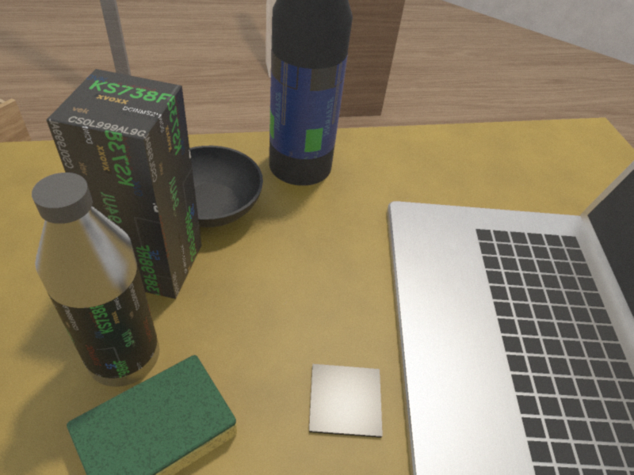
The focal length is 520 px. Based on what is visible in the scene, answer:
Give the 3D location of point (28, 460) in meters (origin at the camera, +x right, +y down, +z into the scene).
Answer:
(-0.212, 0.164, 0.381)

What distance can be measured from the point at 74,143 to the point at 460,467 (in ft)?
1.206

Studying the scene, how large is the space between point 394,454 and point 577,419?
0.156 metres

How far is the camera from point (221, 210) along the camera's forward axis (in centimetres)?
56.0

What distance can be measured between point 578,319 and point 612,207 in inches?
5.36

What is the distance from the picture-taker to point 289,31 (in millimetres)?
470

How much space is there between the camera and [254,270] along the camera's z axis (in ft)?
1.689

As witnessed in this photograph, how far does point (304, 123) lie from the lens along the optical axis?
537 millimetres

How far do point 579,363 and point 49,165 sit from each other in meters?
0.584

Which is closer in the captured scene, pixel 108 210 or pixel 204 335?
pixel 108 210

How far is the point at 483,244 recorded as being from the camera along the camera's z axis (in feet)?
1.795

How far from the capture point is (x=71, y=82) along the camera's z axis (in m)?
1.983

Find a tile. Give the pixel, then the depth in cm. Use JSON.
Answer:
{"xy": [345, 401], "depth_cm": 42.8}

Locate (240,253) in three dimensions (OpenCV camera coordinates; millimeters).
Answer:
(-78, 16, 527)

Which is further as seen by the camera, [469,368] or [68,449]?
[469,368]

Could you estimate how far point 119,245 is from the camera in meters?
0.337

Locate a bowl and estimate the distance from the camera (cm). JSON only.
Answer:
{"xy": [223, 184], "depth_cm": 58.6}

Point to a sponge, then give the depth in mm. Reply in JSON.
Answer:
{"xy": [154, 424], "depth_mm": 379}

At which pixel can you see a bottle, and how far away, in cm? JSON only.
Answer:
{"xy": [93, 283], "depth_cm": 32.6}

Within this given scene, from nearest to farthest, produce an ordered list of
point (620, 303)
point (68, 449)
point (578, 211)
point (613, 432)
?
point (68, 449) → point (613, 432) → point (620, 303) → point (578, 211)

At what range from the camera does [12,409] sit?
404 millimetres
